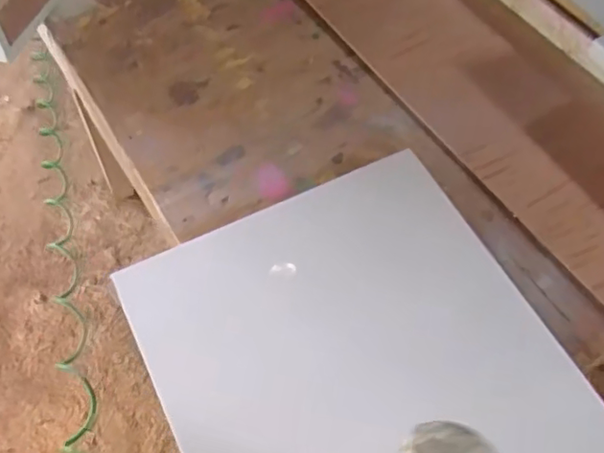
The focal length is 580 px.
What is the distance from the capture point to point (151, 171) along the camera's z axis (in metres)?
0.868

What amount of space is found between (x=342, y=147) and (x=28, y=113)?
1.407 meters

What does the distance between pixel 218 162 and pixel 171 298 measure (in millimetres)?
246

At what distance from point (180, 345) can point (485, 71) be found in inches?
25.25

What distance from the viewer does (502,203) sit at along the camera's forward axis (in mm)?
848

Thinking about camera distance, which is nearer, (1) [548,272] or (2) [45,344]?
(1) [548,272]

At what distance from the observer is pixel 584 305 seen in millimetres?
785

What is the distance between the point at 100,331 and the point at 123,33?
2.688 ft

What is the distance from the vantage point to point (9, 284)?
5.113ft

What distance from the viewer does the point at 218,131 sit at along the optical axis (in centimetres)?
91.3

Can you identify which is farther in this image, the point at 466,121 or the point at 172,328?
the point at 466,121

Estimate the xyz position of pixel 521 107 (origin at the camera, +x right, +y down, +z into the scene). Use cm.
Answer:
(32.9, -17.8, 95.4)

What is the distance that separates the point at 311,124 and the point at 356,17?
24.9 centimetres

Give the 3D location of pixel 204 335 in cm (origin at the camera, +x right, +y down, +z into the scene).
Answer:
(-12.6, 14.0, 72.5)

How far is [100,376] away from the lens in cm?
142.7

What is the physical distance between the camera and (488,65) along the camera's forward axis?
98.1 cm

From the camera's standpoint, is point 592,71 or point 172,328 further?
point 592,71

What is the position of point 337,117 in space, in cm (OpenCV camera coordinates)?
(5.1, -16.8, 93.9)

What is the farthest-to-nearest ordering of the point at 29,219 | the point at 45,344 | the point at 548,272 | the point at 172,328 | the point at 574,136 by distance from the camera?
the point at 29,219
the point at 45,344
the point at 574,136
the point at 548,272
the point at 172,328

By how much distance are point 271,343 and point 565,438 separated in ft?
1.181

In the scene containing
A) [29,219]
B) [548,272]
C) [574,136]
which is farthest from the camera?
[29,219]

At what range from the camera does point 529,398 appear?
73.1 cm

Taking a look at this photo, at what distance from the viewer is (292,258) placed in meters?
0.774
